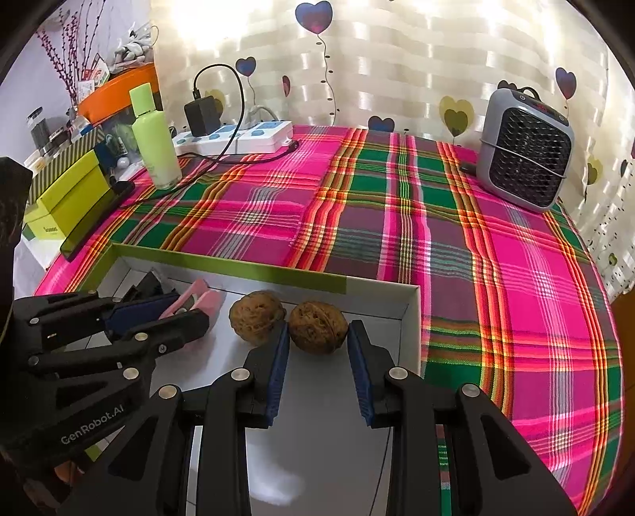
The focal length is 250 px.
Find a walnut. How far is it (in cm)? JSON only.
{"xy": [318, 326], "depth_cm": 11.0}
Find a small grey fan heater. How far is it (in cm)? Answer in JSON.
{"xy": [506, 162], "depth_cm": 18.4}
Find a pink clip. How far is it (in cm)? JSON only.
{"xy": [199, 296], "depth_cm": 14.7}
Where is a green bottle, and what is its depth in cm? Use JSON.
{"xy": [151, 129], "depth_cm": 21.6}
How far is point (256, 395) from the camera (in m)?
0.071
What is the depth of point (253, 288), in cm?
14.7
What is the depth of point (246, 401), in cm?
6.9
